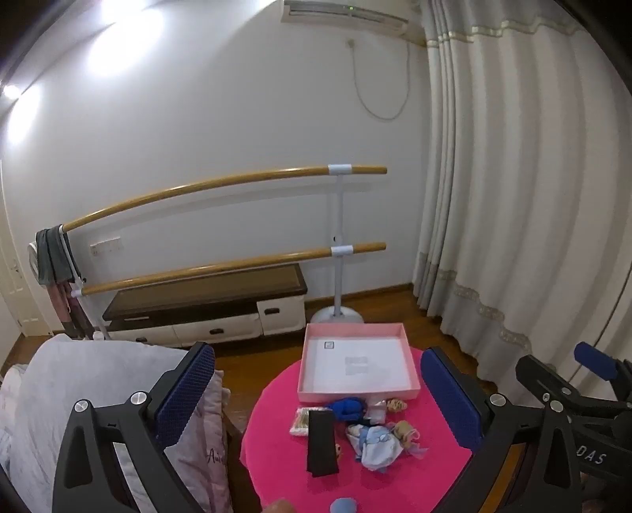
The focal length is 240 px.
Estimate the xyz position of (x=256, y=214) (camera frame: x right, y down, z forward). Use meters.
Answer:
(-0.353, -0.359, 1.412)

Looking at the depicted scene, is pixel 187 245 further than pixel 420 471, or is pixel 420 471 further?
pixel 187 245

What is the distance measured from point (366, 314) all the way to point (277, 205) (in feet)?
2.985

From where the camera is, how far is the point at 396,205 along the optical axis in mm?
1565

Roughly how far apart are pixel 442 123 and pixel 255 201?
1229 mm

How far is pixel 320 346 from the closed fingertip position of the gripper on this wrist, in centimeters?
44.8

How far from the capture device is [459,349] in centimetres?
133.5

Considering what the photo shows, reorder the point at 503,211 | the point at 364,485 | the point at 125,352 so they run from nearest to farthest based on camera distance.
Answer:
the point at 364,485 → the point at 125,352 → the point at 503,211

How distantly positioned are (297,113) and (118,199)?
1.190 m

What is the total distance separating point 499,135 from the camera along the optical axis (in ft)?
2.740

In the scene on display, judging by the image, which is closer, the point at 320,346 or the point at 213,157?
the point at 320,346

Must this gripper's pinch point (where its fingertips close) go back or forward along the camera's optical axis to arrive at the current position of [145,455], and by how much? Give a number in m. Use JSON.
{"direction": "back", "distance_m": 0.090}

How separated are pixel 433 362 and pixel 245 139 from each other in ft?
4.514

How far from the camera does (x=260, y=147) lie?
1.202 metres

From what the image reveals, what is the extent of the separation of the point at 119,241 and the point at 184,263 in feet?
1.688

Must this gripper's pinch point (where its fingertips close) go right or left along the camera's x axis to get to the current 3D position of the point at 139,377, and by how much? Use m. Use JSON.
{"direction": "left", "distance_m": 0.466}

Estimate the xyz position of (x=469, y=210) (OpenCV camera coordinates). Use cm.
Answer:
(88.1, -37.1, 121.9)

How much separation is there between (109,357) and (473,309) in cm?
180.0

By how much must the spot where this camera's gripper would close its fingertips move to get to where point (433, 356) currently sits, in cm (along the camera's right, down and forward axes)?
(5.2, 0.1, -3.2)

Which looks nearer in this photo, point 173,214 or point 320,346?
point 320,346

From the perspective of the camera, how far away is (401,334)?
56.5 cm

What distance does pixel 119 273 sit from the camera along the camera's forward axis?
1388 mm

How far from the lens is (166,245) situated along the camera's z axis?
137.8 cm

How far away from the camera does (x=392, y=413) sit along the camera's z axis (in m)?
0.402

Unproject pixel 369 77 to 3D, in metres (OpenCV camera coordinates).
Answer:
(0.300, -1.115, 1.061)

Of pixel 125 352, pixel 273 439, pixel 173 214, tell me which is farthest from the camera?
pixel 173 214

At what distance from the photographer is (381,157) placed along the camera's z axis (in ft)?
4.479
